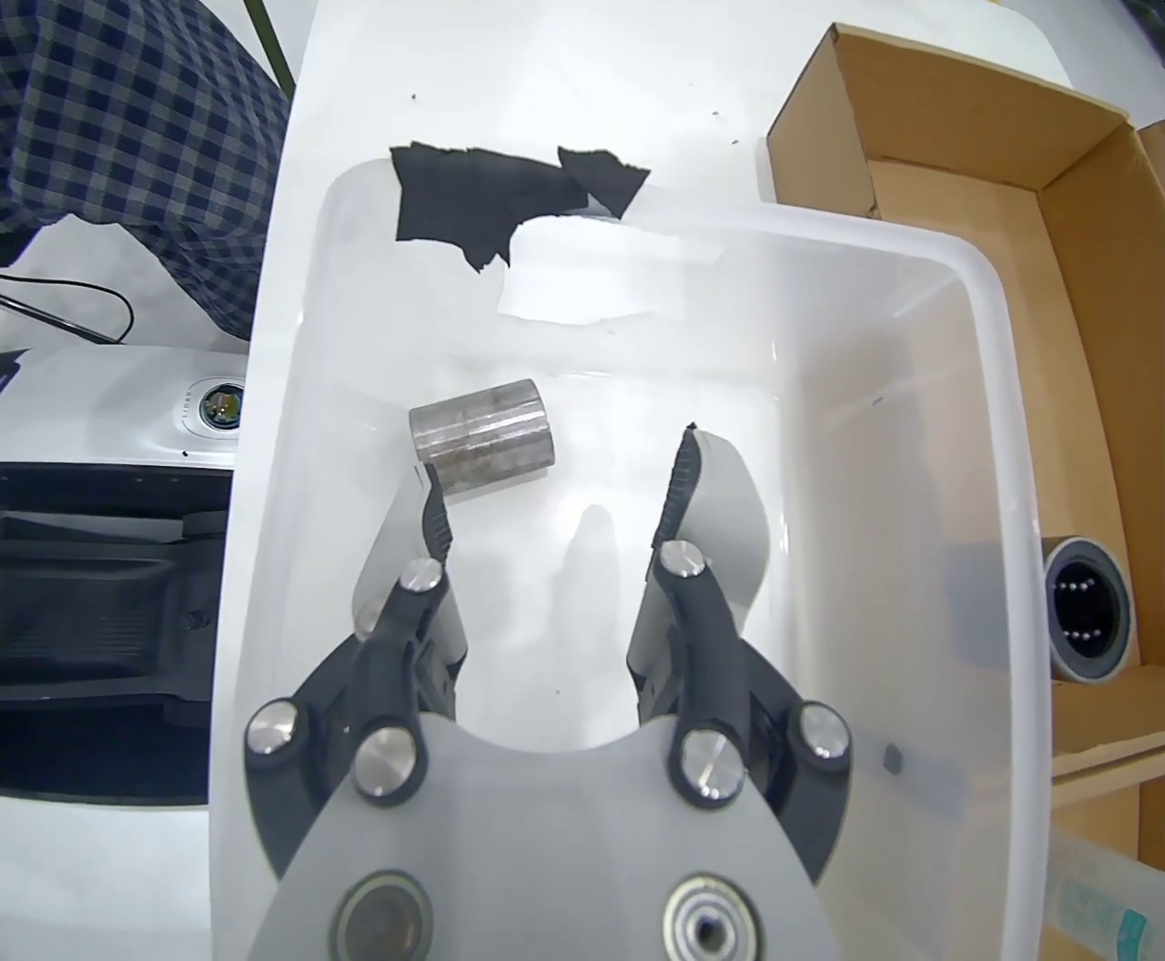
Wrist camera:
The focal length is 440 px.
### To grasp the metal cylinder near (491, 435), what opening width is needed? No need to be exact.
0.04 m

